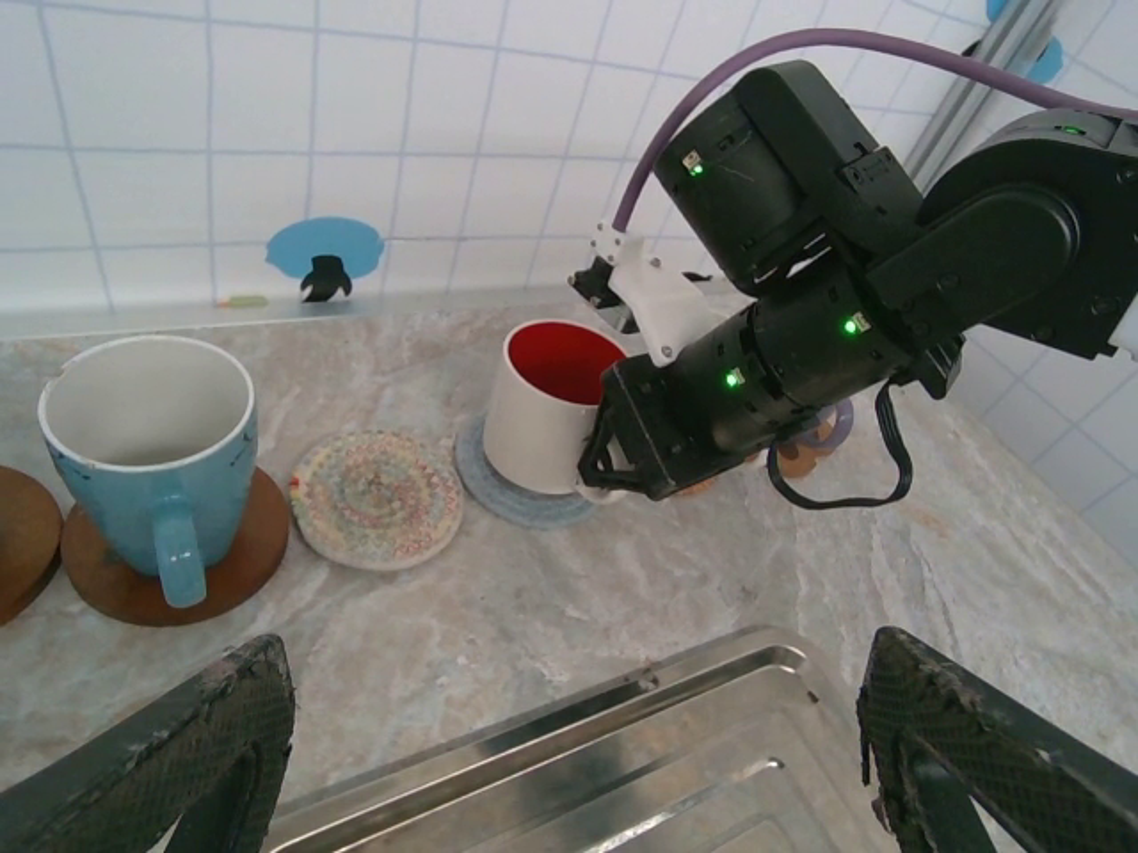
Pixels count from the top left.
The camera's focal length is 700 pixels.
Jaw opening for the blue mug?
Approx. 3.9 inches.

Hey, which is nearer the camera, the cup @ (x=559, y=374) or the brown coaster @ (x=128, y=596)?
The brown coaster.

